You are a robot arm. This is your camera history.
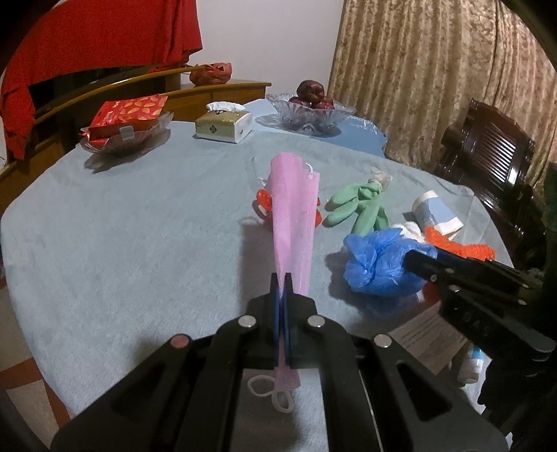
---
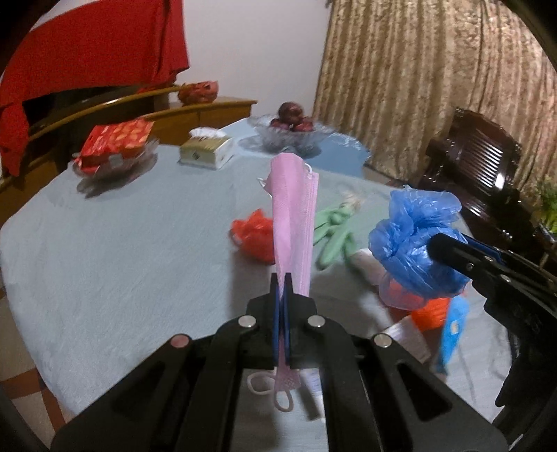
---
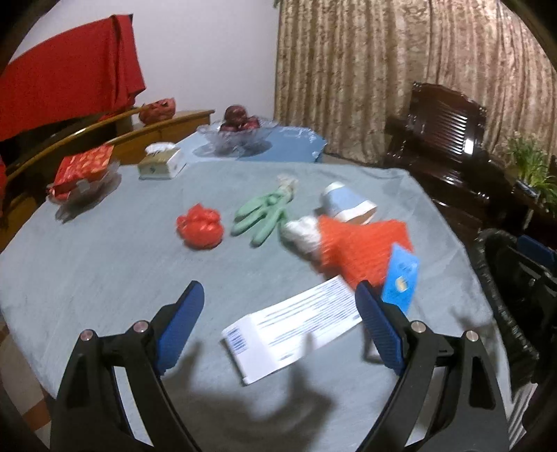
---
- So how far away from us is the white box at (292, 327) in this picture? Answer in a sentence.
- The white box at (292, 327) lies at roughly 6.6 in from the camera.
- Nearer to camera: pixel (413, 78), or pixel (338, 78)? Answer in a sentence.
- Checking pixel (413, 78) against pixel (338, 78), the one with less depth is pixel (413, 78).
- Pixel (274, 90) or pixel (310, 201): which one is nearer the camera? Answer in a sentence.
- Weighing pixel (274, 90) against pixel (310, 201) for camera distance, the nearer is pixel (310, 201).
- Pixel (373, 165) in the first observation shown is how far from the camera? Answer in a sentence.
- The distance from the camera to pixel (373, 165) in the first observation shown comes out to 15.9 in.
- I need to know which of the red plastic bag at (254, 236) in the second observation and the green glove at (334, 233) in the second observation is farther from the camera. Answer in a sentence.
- Comparing how far the red plastic bag at (254, 236) in the second observation and the green glove at (334, 233) in the second observation are from the camera, the farther is the green glove.
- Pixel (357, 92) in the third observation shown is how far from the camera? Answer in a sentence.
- Pixel (357, 92) in the third observation shown lies at roughly 68.6 in from the camera.
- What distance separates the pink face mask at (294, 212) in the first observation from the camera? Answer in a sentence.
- The distance from the camera to the pink face mask at (294, 212) in the first observation comes out to 6.0 in.
